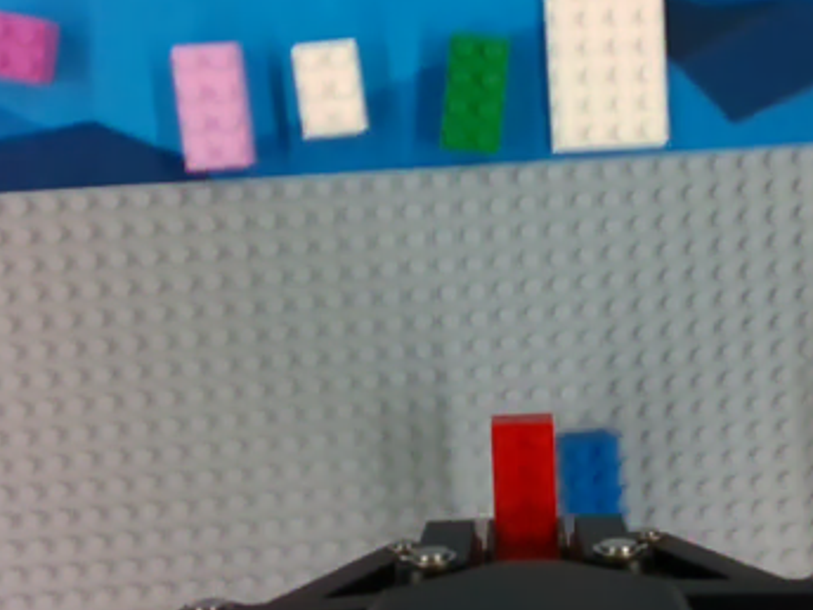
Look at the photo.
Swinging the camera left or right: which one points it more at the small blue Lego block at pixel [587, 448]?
right

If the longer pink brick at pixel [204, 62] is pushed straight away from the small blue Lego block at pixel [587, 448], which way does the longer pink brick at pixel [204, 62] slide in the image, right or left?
left

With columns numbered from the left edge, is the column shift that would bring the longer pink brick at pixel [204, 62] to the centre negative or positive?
positive

